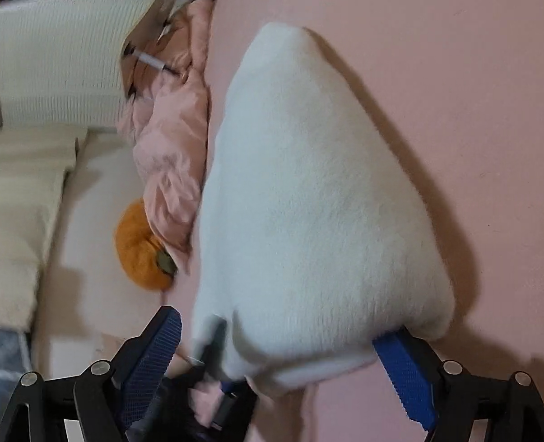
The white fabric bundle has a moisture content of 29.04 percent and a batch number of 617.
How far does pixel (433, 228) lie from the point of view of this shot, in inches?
5 inches
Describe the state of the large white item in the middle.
Folded or rolled up
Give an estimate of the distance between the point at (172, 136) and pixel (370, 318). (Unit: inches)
23 inches
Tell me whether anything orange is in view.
Yes, on the left side
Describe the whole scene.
A bundled, soft white piece of fabric lies on a pink surface, with dark gripper fingers close to it at the bottom. On the left are a crumpled pink cloth, a rounded orange object and some blurry pale items.
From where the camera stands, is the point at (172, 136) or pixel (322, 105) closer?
pixel (322, 105)
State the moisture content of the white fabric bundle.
The white fabric bundle has a moisture content of 29.04 percent.
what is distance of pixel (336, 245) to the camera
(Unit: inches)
4 inches
